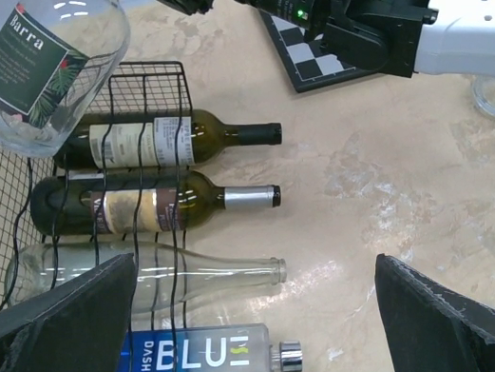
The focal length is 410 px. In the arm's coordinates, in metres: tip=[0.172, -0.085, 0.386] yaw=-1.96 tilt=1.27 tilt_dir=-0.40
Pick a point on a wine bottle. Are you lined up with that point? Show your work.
Wine bottle: pixel (95, 211)
Spot straight below the gripper: (252, 337)
Gap right in the image ≈ -0.183 m
Gap up in the image ≈ 0.135 m
Image right, in the arm's axes = (cos(yaw), sin(yaw)) = (cos(-1.96), sin(-1.96)) = (-0.379, -0.925)
Image up, in the arm's axes = (-sin(yaw), cos(yaw)) = (0.925, -0.379)
Move = gap right × image right + gap up × image up = -0.183 × (-0.379, -0.925) + 0.135 × (0.925, -0.379) = (0.194, 0.118) m
Goal = tip + move = (0.172, -0.085) + (0.194, 0.118) = (0.366, 0.033) m
Distance to move = √(0.194² + 0.118²) = 0.227 m
Lined up (within 0.02 m)? 0.227 ≥ 0.02, so no
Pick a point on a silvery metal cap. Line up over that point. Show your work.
Silvery metal cap: pixel (289, 345)
Spot straight below the gripper: (252, 337)
Gap right in the image ≈ 0.040 m
Gap up in the image ≈ -0.006 m
Image right, in the arm's axes = (cos(yaw), sin(yaw)) = (cos(-1.96), sin(-1.96)) = (-0.379, -0.925)
Image up, in the arm's axes = (-sin(yaw), cos(yaw)) = (0.925, -0.379)
Move = gap right × image right + gap up × image up = 0.040 × (-0.379, -0.925) + (-0.006) × (0.925, -0.379) = (-0.021, -0.035) m
Goal = tip + move = (0.172, -0.085) + (-0.021, -0.035) = (0.151, -0.120) m
Distance to move = √((-0.021)² + (-0.035)²) = 0.041 m
Lined up before the move (within 0.02 m)? 0.041 ≥ 0.02, so no
